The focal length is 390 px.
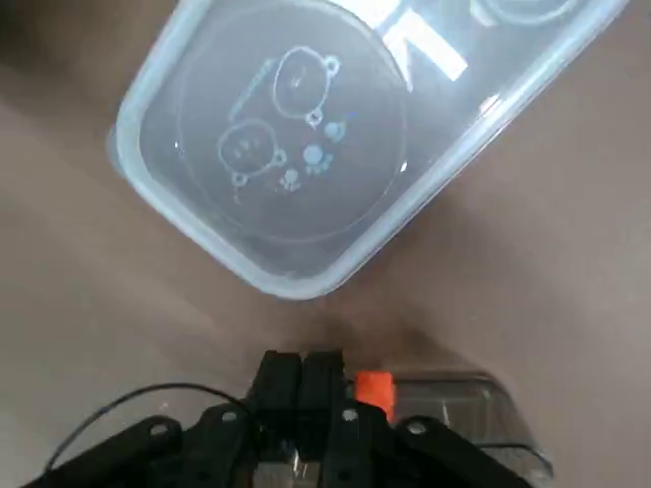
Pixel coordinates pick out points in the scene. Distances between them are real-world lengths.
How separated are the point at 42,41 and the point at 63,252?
8.9 cm

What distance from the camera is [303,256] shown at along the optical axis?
6.75 inches

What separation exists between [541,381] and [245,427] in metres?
0.150

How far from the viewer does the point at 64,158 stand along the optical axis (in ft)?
0.545

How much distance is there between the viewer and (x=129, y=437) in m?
0.093

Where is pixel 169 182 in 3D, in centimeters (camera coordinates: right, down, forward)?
(-6.7, -2.8, 16.5)

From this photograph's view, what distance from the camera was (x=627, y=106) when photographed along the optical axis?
14.0cm

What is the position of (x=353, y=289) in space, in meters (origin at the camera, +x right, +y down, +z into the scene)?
(0.011, 0.018, 0.176)

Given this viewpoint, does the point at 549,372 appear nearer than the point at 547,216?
No

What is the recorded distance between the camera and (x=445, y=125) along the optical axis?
0.483 ft

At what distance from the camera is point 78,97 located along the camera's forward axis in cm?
15.7

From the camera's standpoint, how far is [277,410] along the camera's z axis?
0.111 m

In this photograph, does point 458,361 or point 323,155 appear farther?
point 458,361

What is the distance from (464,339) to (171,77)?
0.166m

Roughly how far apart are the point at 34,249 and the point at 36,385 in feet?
0.277

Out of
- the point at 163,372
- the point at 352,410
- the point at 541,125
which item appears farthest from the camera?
the point at 163,372

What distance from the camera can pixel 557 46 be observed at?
0.134 m

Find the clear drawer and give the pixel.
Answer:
(459,406)
